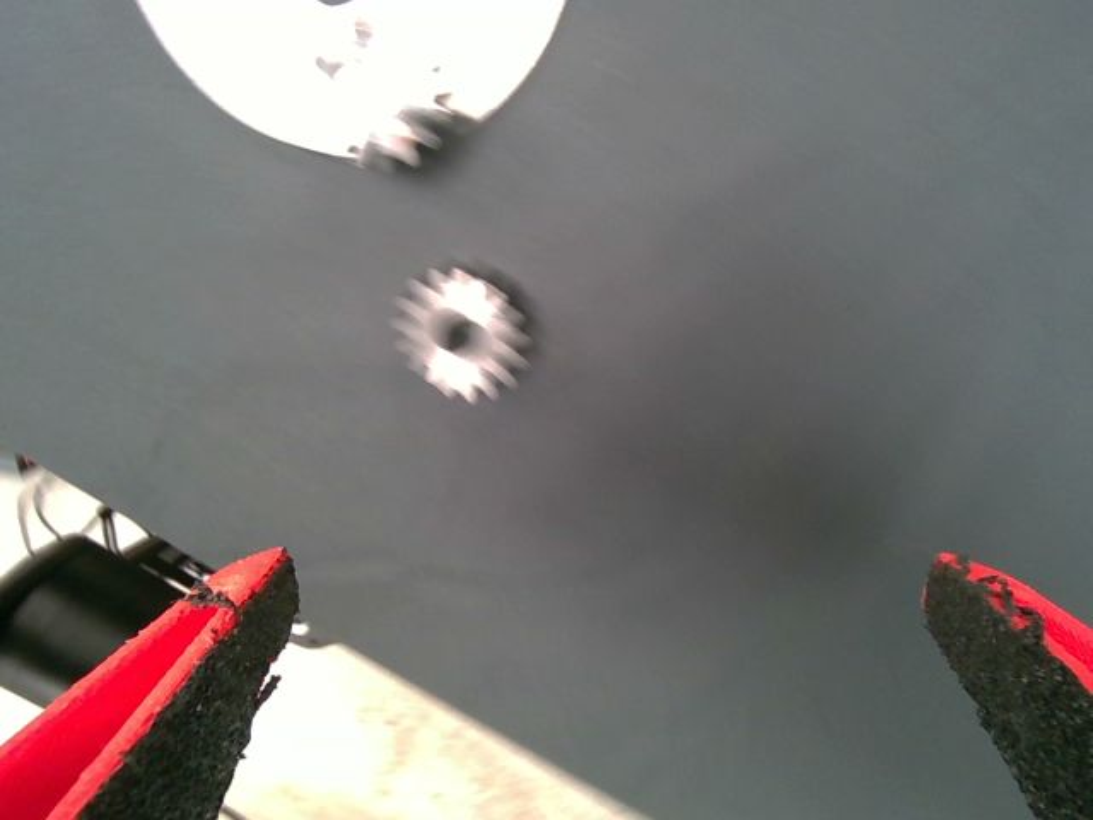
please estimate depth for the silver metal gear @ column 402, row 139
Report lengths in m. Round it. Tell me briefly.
Its depth is about 0.20 m.
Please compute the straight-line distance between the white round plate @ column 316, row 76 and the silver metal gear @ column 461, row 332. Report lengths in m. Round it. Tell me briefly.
About 0.09 m apart.
